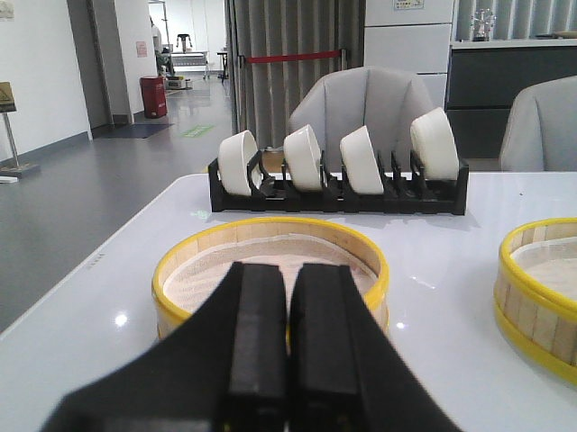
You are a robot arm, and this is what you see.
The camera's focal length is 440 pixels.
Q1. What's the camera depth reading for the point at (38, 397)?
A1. 36.0 cm.

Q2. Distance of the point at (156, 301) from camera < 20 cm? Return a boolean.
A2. False

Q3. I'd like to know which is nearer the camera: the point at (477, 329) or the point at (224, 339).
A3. The point at (224, 339).

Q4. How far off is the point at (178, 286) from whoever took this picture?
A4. 45.4 cm.

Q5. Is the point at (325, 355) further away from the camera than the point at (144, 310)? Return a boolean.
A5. False

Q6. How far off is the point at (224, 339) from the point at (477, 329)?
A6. 40.5 cm.

